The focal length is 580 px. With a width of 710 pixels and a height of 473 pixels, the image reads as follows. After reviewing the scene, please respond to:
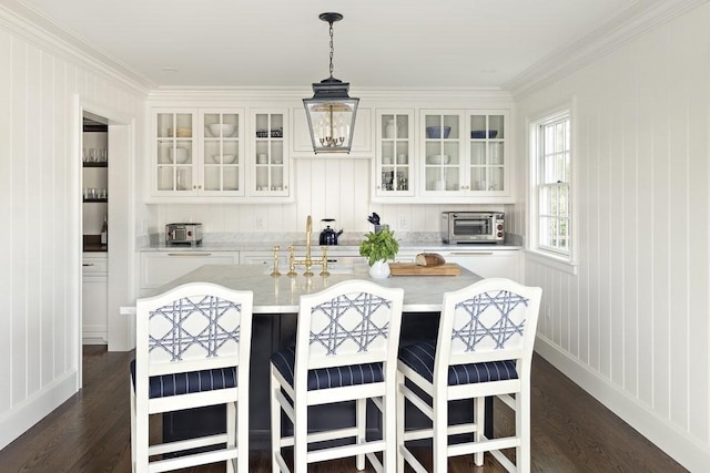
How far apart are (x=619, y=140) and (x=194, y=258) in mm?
3723

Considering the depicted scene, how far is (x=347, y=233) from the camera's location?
6031mm

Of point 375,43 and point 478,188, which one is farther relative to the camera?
point 478,188

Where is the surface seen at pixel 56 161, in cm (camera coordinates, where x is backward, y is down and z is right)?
(-380, -49, -195)

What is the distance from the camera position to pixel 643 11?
10.3ft

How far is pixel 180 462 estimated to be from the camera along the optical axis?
7.92 feet

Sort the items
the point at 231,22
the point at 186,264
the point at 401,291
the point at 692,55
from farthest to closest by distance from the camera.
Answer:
the point at 186,264 > the point at 231,22 > the point at 692,55 > the point at 401,291

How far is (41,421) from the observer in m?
3.54

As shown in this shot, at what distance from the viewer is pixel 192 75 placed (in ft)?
16.3

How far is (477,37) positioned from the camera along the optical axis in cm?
383

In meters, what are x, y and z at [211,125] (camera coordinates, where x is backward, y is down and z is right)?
(-5.62, -1.07, -1.38)

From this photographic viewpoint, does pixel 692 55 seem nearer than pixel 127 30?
Yes

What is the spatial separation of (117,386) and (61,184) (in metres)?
1.49

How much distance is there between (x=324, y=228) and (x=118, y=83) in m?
2.35

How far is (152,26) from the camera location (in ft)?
11.7

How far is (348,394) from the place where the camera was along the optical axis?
2449 millimetres

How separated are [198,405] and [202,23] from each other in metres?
2.29

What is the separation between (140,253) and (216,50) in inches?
85.6

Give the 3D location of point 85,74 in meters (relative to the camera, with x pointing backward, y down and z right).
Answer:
(-4.20, -1.17, -1.94)

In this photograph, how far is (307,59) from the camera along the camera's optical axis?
436 centimetres

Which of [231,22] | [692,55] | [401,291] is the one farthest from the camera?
[231,22]

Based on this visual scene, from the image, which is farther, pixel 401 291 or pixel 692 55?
pixel 692 55

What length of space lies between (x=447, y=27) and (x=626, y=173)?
1399mm
